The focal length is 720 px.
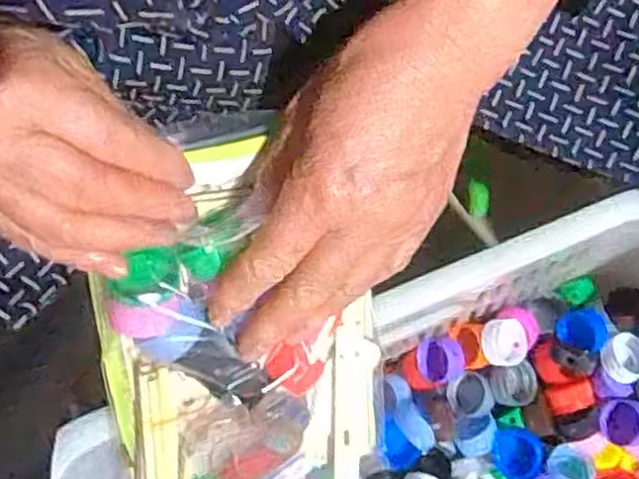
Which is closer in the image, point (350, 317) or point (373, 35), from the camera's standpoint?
point (373, 35)

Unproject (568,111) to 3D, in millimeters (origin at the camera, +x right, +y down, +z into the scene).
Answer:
(126, -65, 359)

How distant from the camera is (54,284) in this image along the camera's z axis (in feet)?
1.07

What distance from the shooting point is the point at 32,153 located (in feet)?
0.91

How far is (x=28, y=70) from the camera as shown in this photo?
0.884 feet

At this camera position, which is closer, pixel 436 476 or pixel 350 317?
pixel 350 317

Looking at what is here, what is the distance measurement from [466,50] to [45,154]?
0.17 metres

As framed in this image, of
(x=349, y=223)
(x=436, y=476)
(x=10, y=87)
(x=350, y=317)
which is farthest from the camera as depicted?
(x=436, y=476)

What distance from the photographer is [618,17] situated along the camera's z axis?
35.0 centimetres

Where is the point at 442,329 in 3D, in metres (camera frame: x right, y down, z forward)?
(0.088, 0.064, 0.509)

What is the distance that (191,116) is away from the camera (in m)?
0.35

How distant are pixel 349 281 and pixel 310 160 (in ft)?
0.20

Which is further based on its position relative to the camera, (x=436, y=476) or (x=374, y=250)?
(x=436, y=476)

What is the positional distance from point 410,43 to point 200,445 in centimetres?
23.1

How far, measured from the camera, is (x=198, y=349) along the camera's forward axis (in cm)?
35.1

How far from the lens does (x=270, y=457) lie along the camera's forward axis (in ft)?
1.28

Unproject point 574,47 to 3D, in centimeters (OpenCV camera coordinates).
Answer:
(12.8, -9.7, 35.5)

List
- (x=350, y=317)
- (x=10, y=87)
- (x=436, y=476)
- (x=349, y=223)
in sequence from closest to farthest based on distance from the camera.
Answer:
(x=10, y=87) → (x=349, y=223) → (x=350, y=317) → (x=436, y=476)

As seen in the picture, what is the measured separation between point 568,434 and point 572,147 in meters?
0.23

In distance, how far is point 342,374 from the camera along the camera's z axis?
400 mm

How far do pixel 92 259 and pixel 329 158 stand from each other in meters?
0.11

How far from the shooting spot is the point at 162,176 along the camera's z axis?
1.021ft

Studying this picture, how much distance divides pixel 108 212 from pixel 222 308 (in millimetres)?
67
